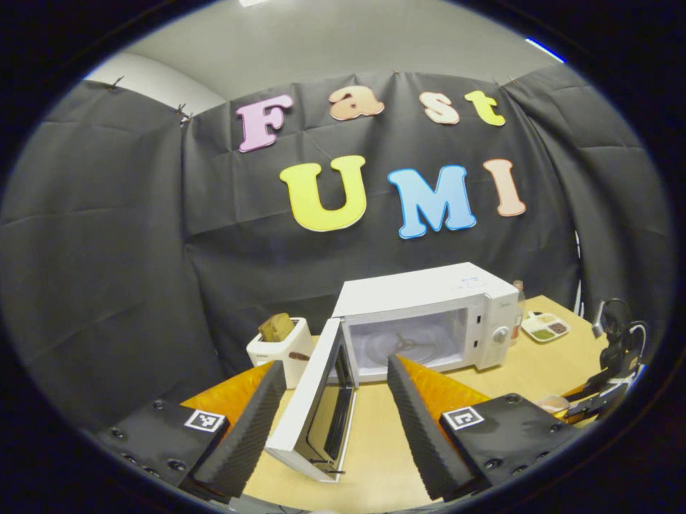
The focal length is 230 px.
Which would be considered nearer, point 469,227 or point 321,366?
point 321,366

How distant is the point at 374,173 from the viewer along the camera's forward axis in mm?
881

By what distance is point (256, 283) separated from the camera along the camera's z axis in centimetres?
86.4

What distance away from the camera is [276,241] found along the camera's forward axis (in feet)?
2.806

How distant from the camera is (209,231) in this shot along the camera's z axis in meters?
0.822

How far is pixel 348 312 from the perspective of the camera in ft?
1.608

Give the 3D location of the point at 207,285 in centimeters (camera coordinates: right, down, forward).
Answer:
(-56.7, 13.6, 83.3)

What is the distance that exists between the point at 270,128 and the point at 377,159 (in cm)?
52.8

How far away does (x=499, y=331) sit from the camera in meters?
0.423

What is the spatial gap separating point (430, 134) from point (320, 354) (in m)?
1.068

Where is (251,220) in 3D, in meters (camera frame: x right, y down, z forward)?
(-0.359, -0.167, 0.843)

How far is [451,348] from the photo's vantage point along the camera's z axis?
1.793 ft

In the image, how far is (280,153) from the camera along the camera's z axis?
871 mm

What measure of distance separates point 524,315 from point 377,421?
0.680m

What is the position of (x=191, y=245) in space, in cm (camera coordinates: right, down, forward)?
(-63.9, -6.0, 81.6)

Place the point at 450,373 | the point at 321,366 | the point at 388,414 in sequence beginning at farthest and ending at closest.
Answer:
the point at 450,373
the point at 388,414
the point at 321,366

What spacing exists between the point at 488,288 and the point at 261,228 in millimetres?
797

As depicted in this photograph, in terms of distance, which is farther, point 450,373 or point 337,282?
point 337,282

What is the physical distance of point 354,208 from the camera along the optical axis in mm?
877

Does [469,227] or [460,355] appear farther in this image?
[469,227]

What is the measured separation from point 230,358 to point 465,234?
49.42 inches

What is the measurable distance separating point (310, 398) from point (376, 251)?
2.348ft

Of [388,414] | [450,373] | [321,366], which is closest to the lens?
[321,366]
